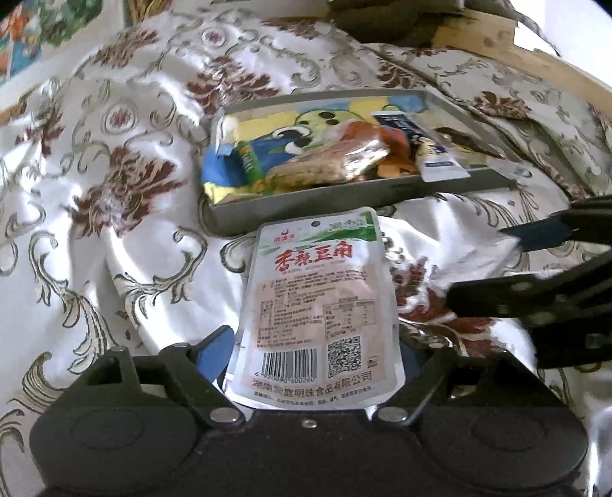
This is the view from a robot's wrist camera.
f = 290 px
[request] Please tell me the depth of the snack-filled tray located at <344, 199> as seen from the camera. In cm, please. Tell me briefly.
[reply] About 23 centimetres from the camera.
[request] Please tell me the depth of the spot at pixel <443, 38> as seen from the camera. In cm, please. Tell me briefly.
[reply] About 49 centimetres from the camera.
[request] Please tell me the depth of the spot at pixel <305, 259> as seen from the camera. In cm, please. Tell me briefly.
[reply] About 19 centimetres from the camera.
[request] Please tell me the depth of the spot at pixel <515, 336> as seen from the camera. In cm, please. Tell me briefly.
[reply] About 16 centimetres from the camera.
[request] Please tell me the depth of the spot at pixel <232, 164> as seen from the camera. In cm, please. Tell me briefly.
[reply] About 28 centimetres from the camera.
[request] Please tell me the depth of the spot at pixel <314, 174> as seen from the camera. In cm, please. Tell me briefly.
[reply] About 22 centimetres from the camera.
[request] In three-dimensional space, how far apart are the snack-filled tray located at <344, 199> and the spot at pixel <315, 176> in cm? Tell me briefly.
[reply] Looks like 3 centimetres.
